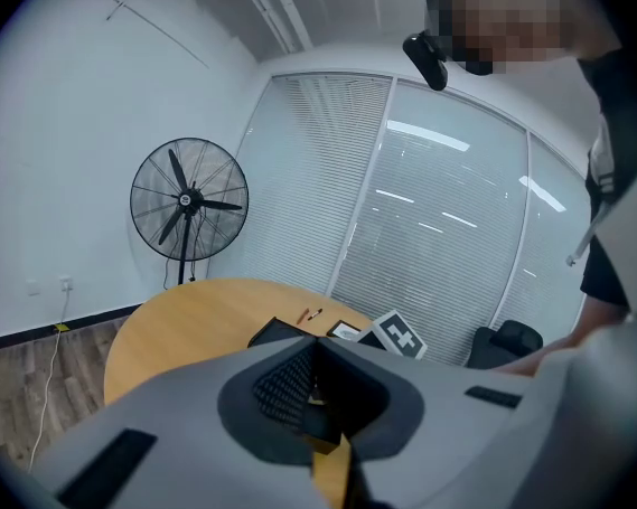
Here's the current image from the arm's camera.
In terms of depth, which comes first from the camera: the spot at pixel (x=271, y=186) or the spot at pixel (x=384, y=265)?
Answer:
the spot at pixel (x=384, y=265)
Depth to the spot at pixel (x=253, y=206), please.
Answer:
118.4 cm
Between the spot at pixel (x=327, y=111) and the spot at pixel (x=385, y=367), which is further from where the shot was taken?
Answer:
the spot at pixel (x=327, y=111)
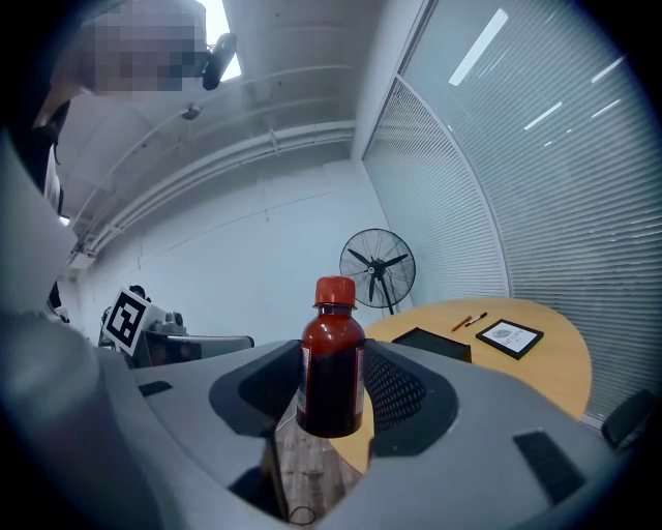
In terms of depth, which comes first from the camera: the spot at pixel (x=209, y=243) or the spot at pixel (x=431, y=198)?
Answer:
the spot at pixel (x=431, y=198)
Depth to the spot at pixel (x=408, y=217), please.
Answer:
134.1 cm
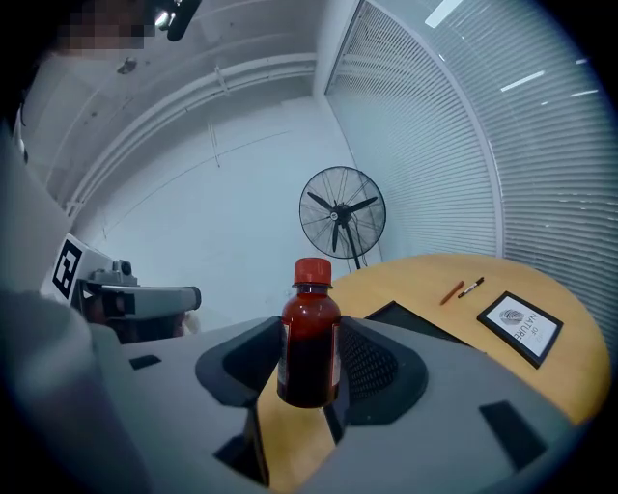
In terms of depth, which comes first from the camera: the spot at pixel (x=407, y=249) or the spot at pixel (x=352, y=236)?
Answer:
the spot at pixel (x=407, y=249)
Depth to the spot at pixel (x=311, y=131), please.
Answer:
141.9 cm
